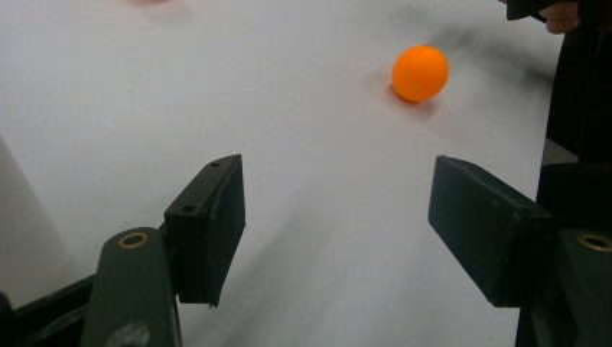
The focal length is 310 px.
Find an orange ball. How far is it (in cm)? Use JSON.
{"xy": [419, 75], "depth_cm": 21.8}
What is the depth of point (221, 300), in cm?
12.5
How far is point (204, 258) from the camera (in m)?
0.07
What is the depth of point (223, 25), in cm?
24.6
